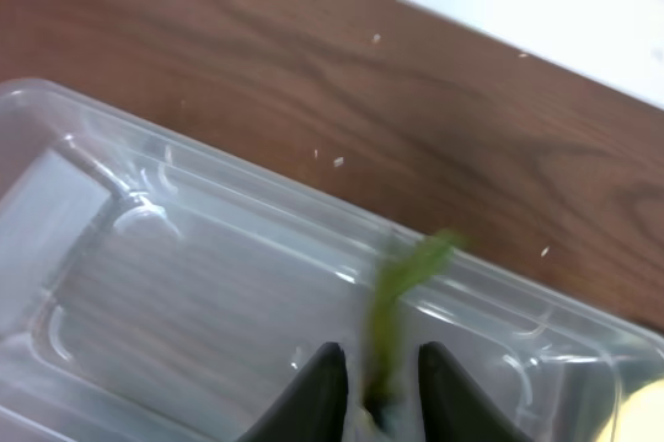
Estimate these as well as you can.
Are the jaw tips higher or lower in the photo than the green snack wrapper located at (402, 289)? In the photo, the jaw tips appear lower than the green snack wrapper located at (402, 289).
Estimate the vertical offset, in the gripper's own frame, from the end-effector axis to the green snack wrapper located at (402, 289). Shift 8.2 cm down.
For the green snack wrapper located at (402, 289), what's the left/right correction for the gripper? About 1.6 cm to the right, I think.
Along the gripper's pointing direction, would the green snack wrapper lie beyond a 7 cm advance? Yes
